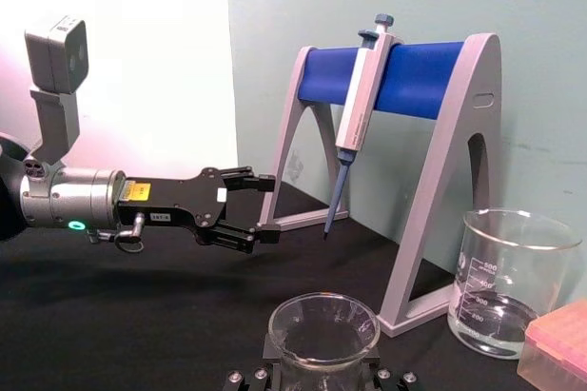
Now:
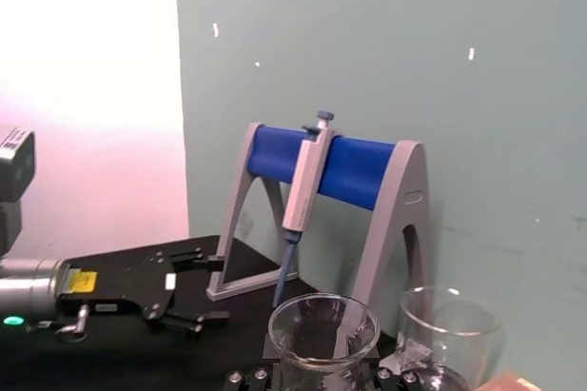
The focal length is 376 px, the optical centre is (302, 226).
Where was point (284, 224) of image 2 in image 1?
[338, 144]
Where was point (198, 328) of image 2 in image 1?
[250, 238]
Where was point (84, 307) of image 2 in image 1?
[139, 215]
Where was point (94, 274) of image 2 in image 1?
[148, 185]
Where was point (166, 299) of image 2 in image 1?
[218, 210]
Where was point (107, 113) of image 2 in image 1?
[157, 59]
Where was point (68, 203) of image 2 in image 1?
[124, 150]
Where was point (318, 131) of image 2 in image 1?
[376, 37]
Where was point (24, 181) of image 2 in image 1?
[78, 73]
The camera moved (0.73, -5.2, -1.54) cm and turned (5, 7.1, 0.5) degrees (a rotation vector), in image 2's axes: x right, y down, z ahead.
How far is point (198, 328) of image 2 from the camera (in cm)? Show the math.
Same point in image 1: (250, 238)
Lens distortion: small
Corrected for the turn = (250, 238) rotated by (-5, -7.1, -0.5) degrees = (201, 272)
Parallax in y = 272 - 328 = -56 px
Pixels from centre = 272 - 226 = 46 px
Depth = (focal length × move down - pixels from centre × move ahead) / parallax = (376 × (-5.2) - 46 × (-1.54)) / (-56) = (-1955.2 - (-70.84)) / (-56) = -1884.36 / (-56) = 33.6 cm
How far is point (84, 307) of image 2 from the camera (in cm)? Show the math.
Same point in image 1: (139, 215)
Lens distortion: small
Corrected for the turn = (139, 215) rotated by (-5, -7.1, -0.5) degrees = (80, 250)
Parallax in y = 250 - 307 = -57 px
Pixels from centre = 250 - 226 = 24 px
Depth = (focal length × move down - pixels from centre × move ahead) / parallax = (376 × (-5.2) - 24 × (-1.54)) / (-57) = (-1955.2 - (-36.96)) / (-57) = -1918.24 / (-57) = 33.7 cm
